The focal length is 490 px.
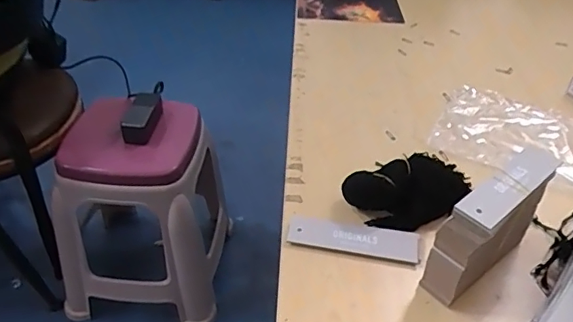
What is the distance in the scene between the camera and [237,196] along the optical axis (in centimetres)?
182.4

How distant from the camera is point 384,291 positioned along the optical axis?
44.7 cm

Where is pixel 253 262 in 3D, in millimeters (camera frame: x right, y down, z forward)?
(-98, 296, 1442)

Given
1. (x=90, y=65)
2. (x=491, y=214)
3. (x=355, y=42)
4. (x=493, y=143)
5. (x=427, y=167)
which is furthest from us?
(x=90, y=65)

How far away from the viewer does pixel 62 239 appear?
3.761 ft

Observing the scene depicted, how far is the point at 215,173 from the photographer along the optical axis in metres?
1.284

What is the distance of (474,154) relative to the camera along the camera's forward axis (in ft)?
1.987

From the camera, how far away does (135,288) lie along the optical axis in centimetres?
118.4

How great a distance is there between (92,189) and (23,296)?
1.683 ft

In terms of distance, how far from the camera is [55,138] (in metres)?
1.151

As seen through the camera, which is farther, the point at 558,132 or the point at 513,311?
the point at 558,132

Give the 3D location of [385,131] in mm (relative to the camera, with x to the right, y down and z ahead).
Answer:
(126, -38, 627)

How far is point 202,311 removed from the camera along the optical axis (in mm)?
1232

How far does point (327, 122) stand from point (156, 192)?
512 millimetres

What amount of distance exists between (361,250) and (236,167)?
4.345 feet

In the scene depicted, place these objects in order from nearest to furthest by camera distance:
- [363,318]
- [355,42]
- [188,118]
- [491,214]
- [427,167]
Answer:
[491,214]
[363,318]
[427,167]
[355,42]
[188,118]

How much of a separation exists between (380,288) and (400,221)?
84 mm

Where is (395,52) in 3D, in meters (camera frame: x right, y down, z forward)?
(0.173, -0.172, 0.777)

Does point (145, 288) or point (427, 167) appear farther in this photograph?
point (145, 288)

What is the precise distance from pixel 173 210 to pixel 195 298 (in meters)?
0.287

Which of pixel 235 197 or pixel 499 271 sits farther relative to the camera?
pixel 235 197

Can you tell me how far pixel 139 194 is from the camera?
1.031 meters

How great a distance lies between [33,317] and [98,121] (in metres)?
0.548
